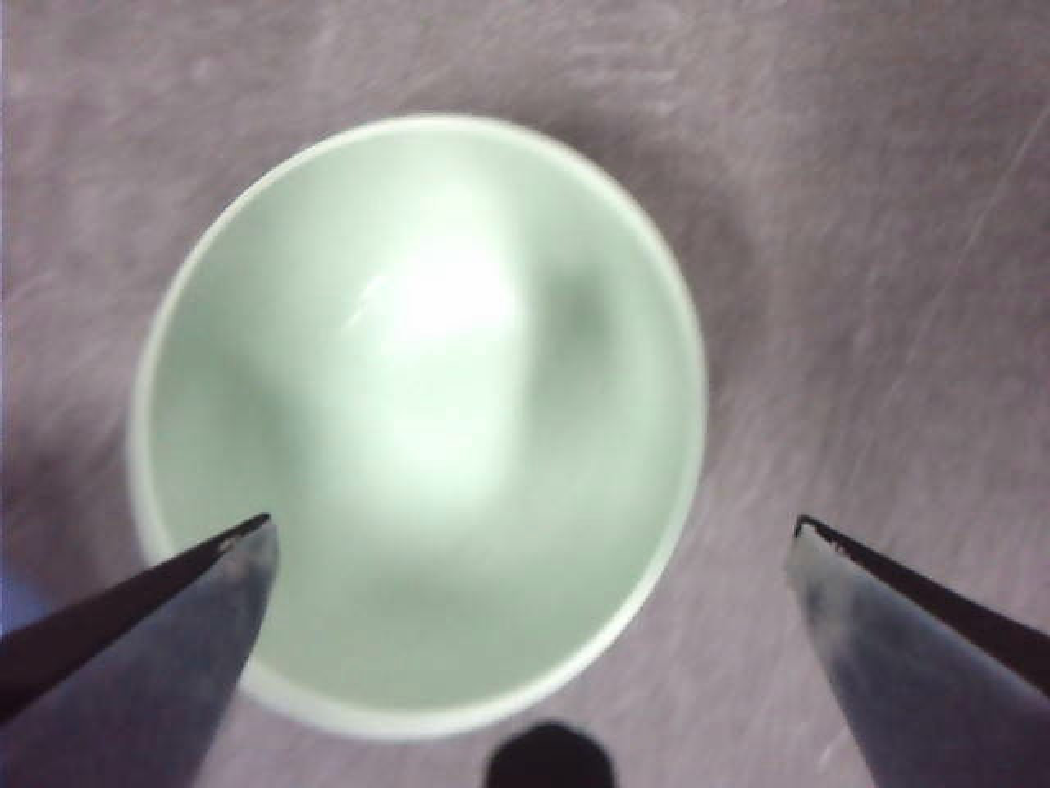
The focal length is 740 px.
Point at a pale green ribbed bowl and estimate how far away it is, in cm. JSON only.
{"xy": [424, 353], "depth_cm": 22.8}
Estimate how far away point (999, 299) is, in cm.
20.0
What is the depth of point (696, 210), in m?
0.220
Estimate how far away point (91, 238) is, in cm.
26.2
